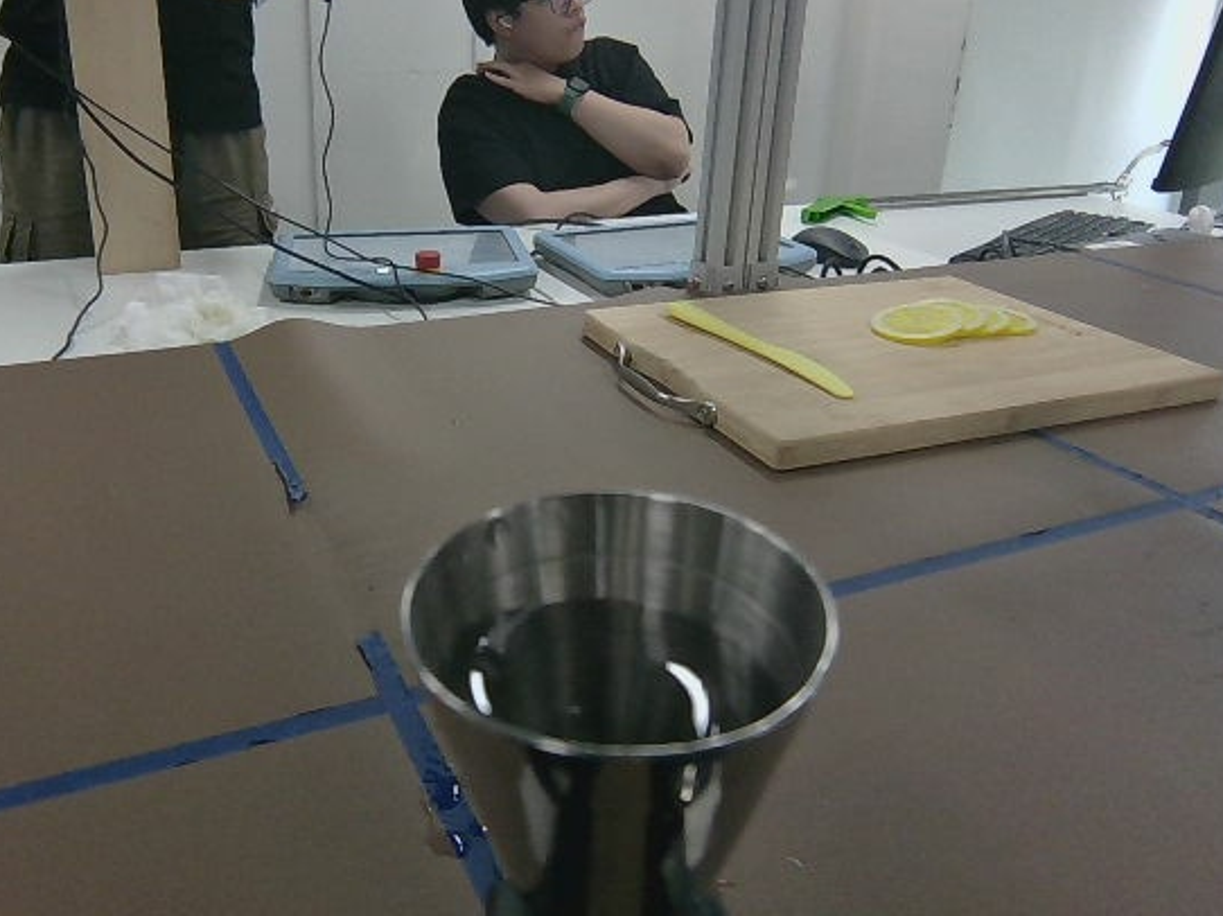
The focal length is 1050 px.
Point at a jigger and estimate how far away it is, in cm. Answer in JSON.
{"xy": [590, 617], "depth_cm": 23.1}
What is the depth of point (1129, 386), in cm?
61.5
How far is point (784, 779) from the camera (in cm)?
33.0
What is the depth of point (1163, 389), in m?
0.624
